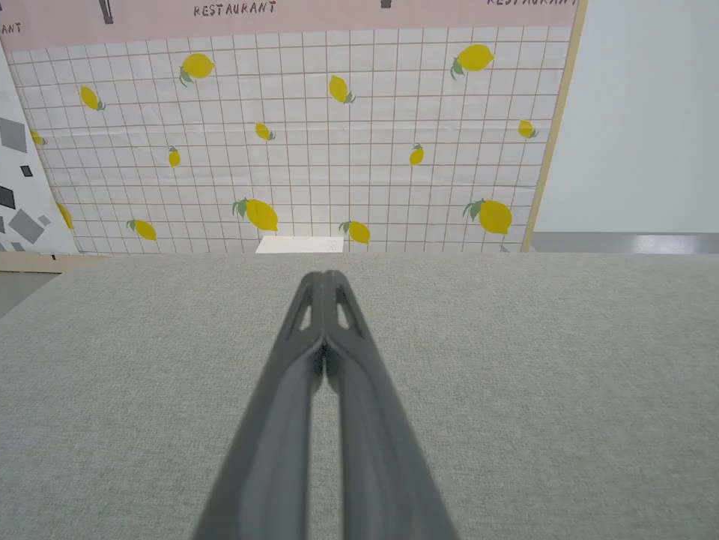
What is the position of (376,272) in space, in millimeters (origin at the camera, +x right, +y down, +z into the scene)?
(17, 2, 417)

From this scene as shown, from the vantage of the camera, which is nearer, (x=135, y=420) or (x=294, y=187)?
(x=135, y=420)

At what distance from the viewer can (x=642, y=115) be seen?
40.90 inches

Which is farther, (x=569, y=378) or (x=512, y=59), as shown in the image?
(x=512, y=59)

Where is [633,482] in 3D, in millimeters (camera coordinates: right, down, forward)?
(152, 119, 222)

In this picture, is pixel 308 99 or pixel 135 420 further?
pixel 308 99

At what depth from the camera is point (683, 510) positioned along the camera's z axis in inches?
8.26

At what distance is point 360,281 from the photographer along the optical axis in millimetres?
396

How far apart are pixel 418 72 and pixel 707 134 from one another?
2.831ft

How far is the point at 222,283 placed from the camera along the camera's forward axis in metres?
0.394

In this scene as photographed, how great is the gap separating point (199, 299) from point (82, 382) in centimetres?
12.8

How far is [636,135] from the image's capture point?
1.067 m

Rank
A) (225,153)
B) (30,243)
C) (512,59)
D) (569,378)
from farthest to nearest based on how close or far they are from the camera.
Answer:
(30,243) → (225,153) → (512,59) → (569,378)

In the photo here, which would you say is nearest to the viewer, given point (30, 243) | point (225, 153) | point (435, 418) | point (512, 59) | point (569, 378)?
point (435, 418)

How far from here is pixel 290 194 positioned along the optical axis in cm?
93.8

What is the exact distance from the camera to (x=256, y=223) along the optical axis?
0.978 metres

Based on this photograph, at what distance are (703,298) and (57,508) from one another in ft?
1.799

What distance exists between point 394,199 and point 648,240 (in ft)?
2.813

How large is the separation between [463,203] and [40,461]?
928 mm

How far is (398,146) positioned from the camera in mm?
882

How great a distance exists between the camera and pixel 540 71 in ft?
2.651

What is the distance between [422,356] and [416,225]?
0.722 m

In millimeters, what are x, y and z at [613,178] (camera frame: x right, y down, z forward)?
(721, -262, 1129)
